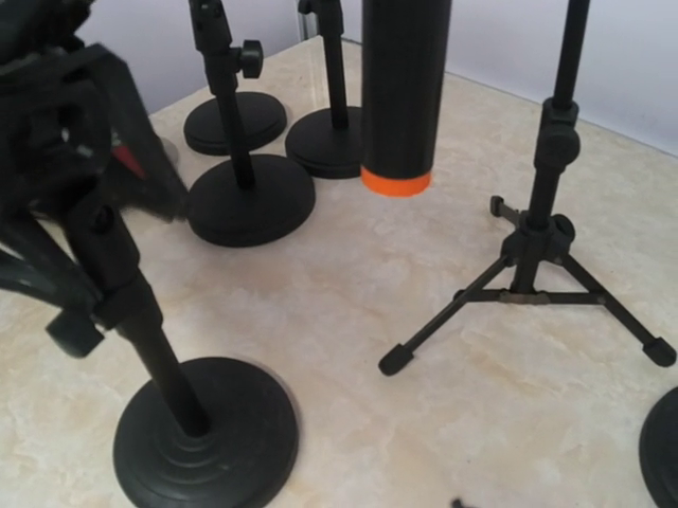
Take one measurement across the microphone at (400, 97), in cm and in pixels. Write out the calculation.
Actual size ≈ 3.1 cm
Edge pixels: (363, 97), (440, 98)
Apparent size = √((440 - 363)² + (98 - 97)²) = 77 px
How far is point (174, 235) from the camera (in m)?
0.458
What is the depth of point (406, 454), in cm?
29.9
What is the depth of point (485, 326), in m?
0.360
